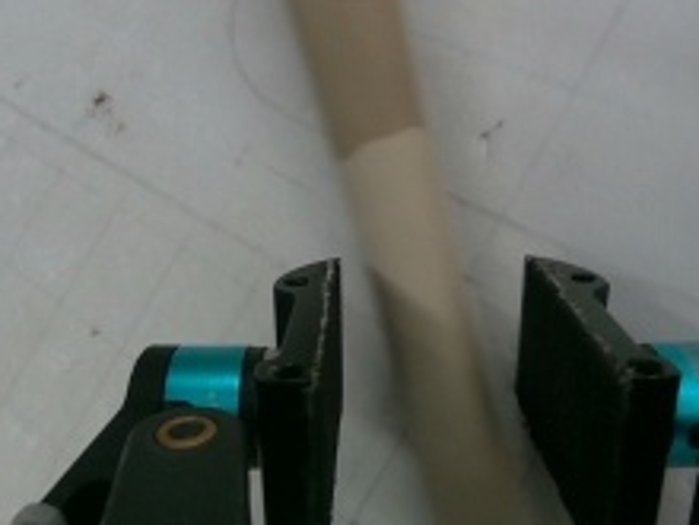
Tell me the distance from the camera to the handle at <389, 179>. [mm] A rough figure will do. Just the number.
=> 125
For this image, determine the depth of the spot at pixel <551, 42>. [mm] A rough figure will do. Just the number.
=> 120
The spot at pixel <487, 112> farther than the spot at pixel <583, 456> by? [mm] A rough figure will do. Just the number.
=> 47
